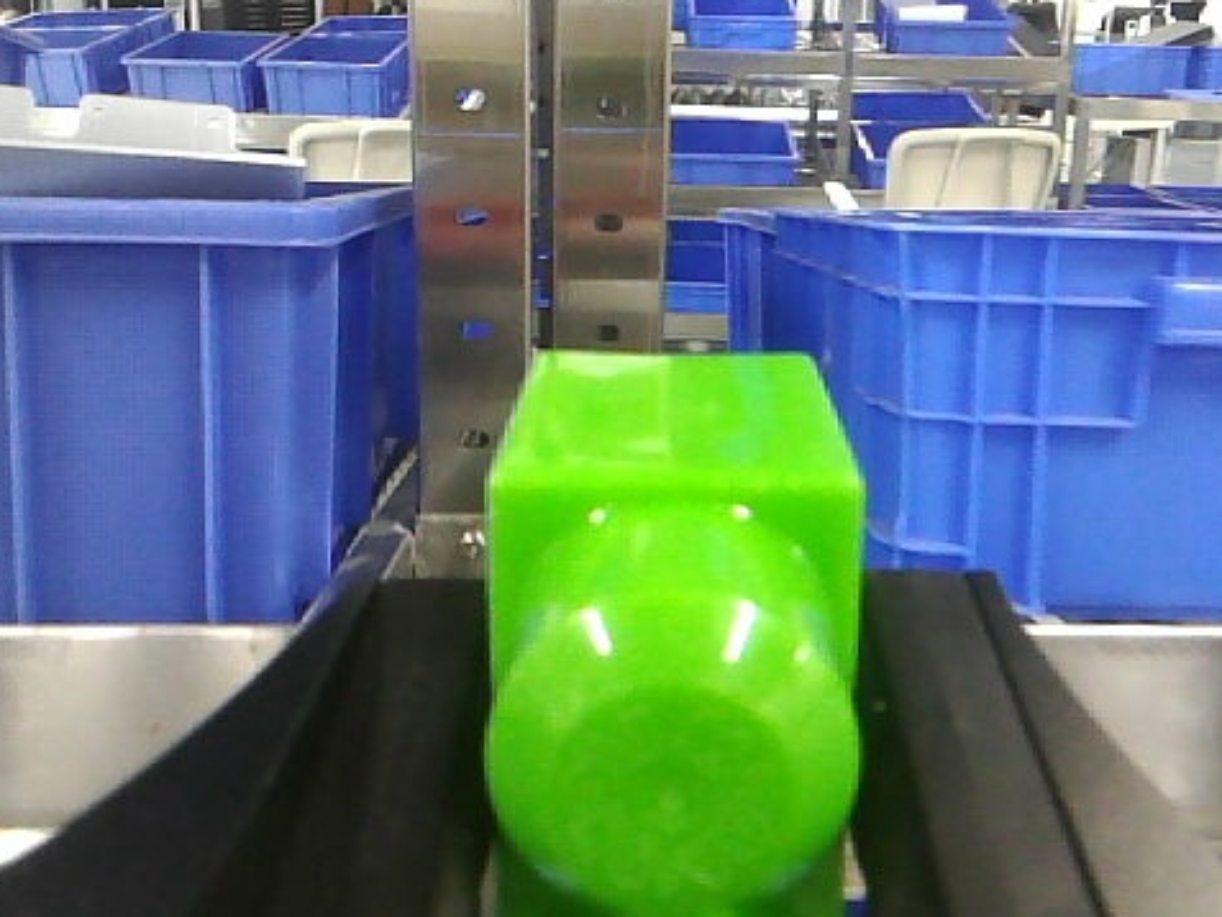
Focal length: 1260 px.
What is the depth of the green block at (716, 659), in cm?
9.6
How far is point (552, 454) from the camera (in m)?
0.100
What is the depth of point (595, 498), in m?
0.097
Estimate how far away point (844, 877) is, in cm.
9.8
